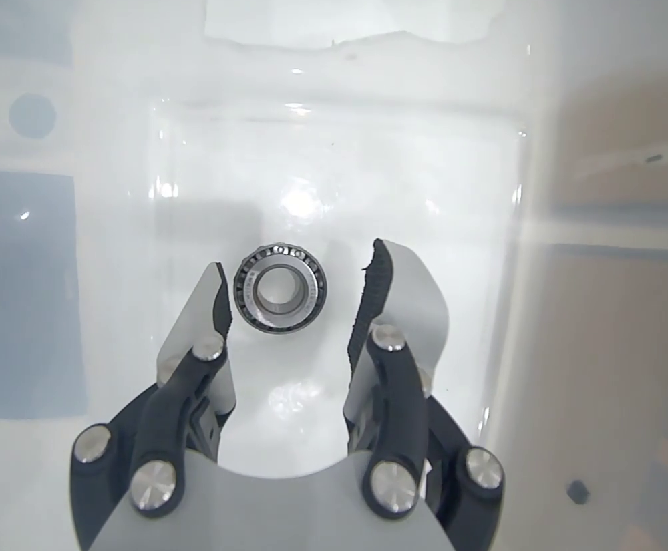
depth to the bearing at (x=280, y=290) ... 137 mm
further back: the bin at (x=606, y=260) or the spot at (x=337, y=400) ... the spot at (x=337, y=400)
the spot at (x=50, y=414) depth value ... 132 mm
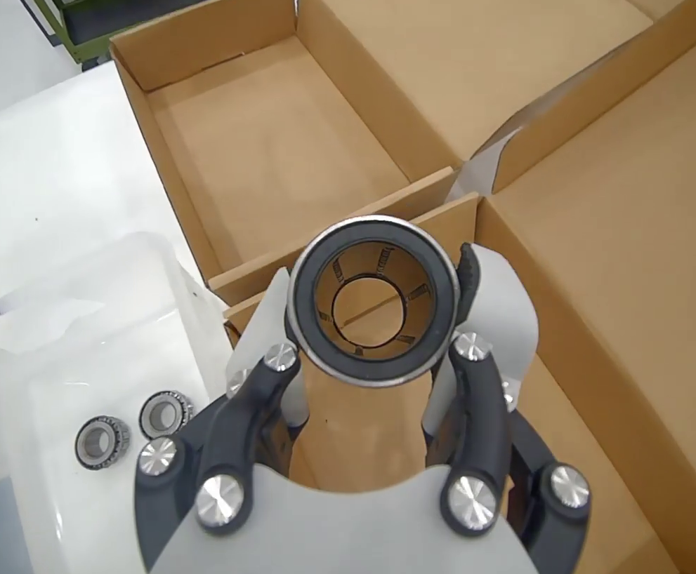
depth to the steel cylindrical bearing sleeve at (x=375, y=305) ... 283 mm
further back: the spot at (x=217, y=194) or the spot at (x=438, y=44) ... the spot at (x=217, y=194)
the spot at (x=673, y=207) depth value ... 175 mm
